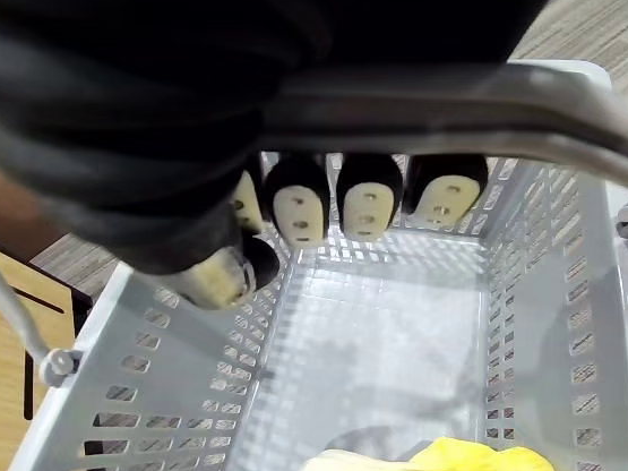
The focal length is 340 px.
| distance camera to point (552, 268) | 220 millimeters |
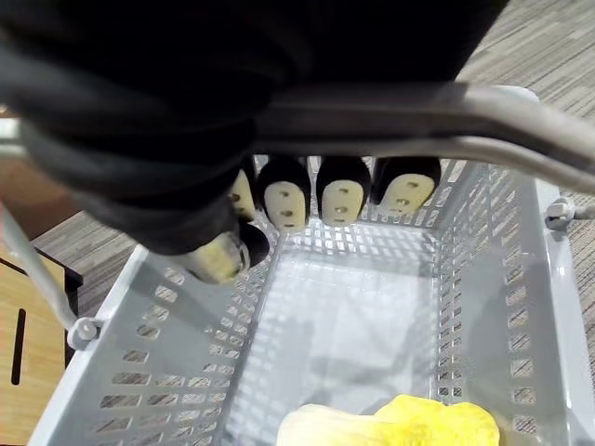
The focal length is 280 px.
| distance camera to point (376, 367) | 316 millimeters |
